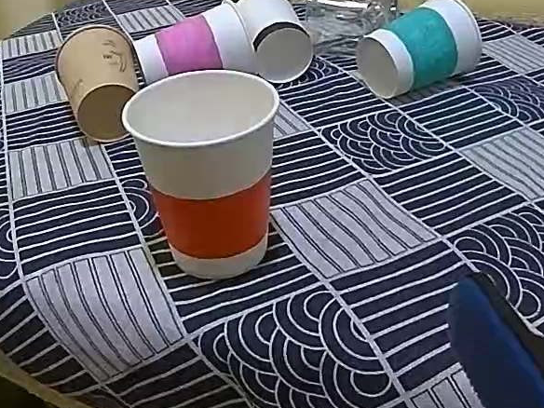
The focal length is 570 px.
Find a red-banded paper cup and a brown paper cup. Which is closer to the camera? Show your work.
Red-banded paper cup: at (208, 168), depth ≈ 24.9 cm
Brown paper cup: at (96, 80), depth ≈ 41.4 cm
Compare the depths: 24.9 < 41.4
Answer: red-banded paper cup
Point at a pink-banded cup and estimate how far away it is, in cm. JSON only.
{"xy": [188, 47], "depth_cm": 46.1}
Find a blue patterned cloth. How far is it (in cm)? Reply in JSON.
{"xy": [406, 251], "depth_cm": 29.2}
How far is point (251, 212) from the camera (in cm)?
27.5
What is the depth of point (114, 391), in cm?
29.5
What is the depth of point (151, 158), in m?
0.256
